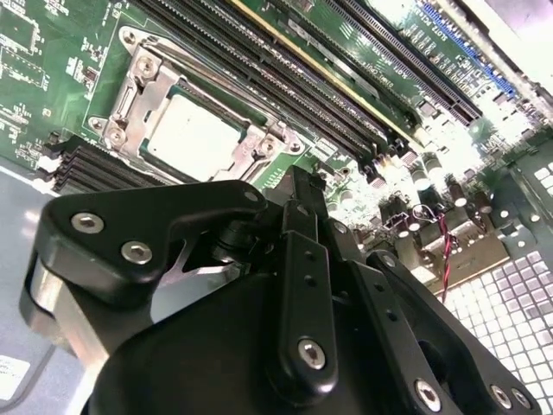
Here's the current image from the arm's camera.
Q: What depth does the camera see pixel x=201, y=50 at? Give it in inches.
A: 6.0 inches, roughly.
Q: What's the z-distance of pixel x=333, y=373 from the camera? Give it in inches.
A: Close to 2.4 inches.
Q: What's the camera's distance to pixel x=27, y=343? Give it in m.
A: Estimated at 0.166 metres.
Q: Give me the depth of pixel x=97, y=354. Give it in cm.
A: Approximately 6.4 centimetres.
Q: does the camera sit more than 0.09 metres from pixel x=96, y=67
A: yes
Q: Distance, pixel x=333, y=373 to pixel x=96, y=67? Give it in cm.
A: ~17.2 centimetres
